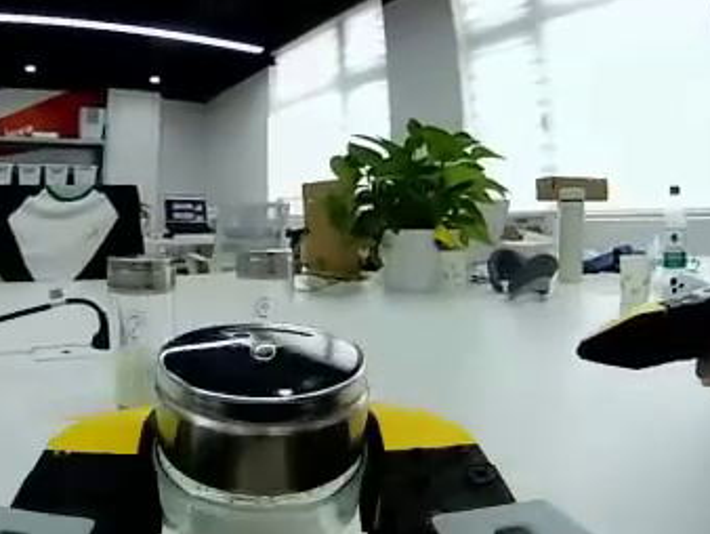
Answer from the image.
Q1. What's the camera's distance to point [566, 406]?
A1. 1.1 feet

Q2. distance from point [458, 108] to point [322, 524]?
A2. 9.3 feet

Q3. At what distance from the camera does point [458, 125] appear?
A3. 8.7 feet

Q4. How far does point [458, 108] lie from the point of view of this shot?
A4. 8.7 feet

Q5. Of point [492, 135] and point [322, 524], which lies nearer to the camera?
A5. point [322, 524]

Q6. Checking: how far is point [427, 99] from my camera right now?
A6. 9.2 feet

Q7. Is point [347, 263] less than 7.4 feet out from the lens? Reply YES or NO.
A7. YES

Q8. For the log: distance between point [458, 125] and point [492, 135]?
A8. 0.8 feet

